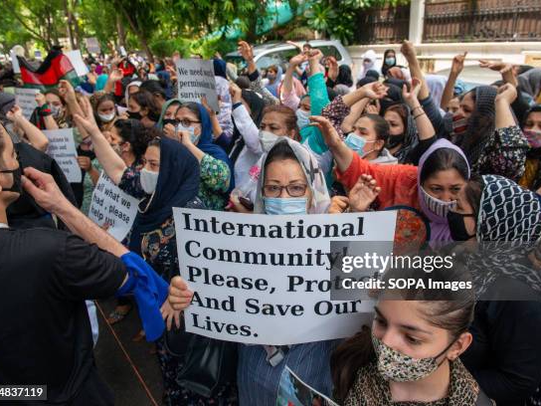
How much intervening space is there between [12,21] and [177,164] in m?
37.0

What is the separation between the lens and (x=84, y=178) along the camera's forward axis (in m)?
3.93

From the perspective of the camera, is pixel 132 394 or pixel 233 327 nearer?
pixel 233 327

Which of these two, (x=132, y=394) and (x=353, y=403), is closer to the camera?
(x=353, y=403)

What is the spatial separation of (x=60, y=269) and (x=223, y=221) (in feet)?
1.89

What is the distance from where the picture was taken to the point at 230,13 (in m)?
16.8

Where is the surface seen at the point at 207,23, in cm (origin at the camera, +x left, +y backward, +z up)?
(278, -1768, 792)

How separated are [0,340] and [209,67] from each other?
3449 millimetres

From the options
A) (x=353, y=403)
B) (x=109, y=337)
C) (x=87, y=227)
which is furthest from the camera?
(x=109, y=337)

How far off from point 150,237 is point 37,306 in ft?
3.49

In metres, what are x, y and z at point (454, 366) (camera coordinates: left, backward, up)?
(-0.59, -1.28, -0.53)

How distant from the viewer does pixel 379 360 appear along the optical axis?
125cm

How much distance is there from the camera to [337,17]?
18.2 metres

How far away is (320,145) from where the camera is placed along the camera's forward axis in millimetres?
2966

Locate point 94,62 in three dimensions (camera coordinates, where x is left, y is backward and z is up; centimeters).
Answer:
(737, -1689, 591)

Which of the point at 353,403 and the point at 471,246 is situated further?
the point at 471,246

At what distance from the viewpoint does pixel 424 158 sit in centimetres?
222

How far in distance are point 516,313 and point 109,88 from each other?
5.62m

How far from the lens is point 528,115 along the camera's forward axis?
117 inches

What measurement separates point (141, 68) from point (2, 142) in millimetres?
9354

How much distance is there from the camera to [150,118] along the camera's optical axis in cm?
425

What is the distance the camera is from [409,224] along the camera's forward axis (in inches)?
85.5

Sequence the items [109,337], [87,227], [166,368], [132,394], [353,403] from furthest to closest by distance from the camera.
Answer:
1. [109,337]
2. [132,394]
3. [166,368]
4. [87,227]
5. [353,403]
